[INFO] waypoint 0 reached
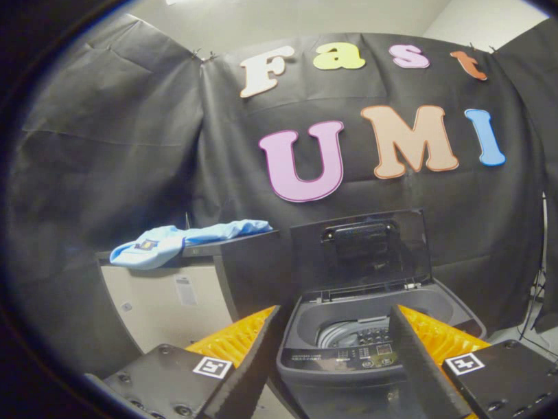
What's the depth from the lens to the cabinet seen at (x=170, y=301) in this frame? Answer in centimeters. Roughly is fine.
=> 31 cm
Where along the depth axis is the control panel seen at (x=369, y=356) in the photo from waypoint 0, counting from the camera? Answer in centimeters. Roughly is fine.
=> 24 cm
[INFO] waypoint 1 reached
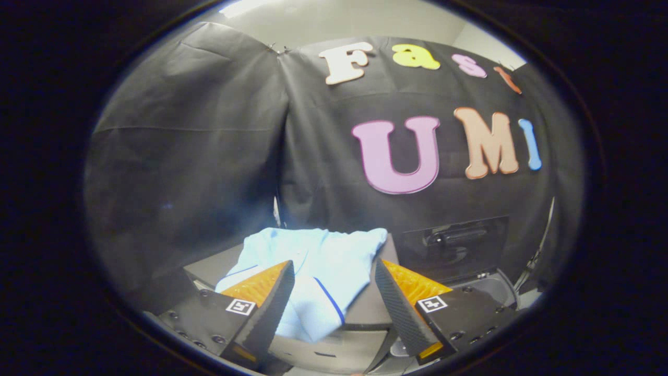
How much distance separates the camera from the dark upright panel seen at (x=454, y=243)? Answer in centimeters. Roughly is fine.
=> 34 cm
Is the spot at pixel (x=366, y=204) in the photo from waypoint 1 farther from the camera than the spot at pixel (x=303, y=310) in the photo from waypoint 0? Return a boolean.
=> true
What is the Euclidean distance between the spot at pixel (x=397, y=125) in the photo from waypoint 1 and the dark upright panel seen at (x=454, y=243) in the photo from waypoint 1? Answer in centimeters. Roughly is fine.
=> 46 cm
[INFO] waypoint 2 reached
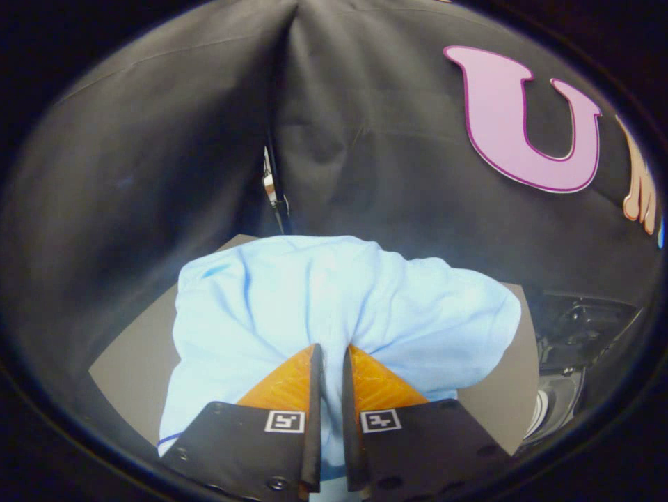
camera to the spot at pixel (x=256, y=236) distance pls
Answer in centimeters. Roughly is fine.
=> 39 cm
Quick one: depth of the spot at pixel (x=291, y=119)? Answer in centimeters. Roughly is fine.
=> 32 cm
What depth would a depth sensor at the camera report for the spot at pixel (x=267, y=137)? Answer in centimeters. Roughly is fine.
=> 32 cm
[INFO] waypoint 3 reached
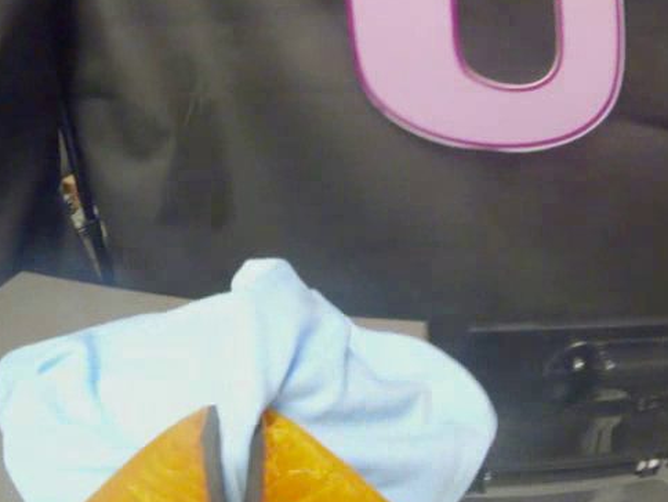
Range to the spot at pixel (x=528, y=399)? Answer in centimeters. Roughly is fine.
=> 33 cm
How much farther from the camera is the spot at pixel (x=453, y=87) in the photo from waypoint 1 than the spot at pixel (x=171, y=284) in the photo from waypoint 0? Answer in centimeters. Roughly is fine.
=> 12 cm
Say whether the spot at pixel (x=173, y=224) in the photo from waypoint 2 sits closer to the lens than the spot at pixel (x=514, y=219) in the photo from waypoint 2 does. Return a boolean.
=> true
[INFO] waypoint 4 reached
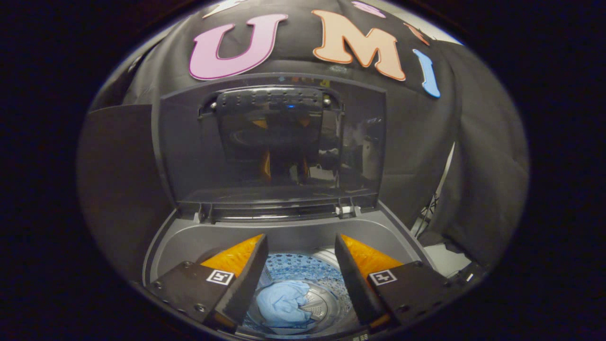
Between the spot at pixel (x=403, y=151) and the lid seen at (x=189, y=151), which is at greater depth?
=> the spot at pixel (x=403, y=151)
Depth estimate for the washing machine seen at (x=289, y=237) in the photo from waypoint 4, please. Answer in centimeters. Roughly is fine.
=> 21 cm
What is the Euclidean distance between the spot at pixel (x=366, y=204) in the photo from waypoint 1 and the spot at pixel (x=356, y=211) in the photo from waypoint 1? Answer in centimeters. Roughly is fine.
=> 5 cm
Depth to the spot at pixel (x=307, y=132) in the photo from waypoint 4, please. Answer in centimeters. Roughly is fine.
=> 19 cm
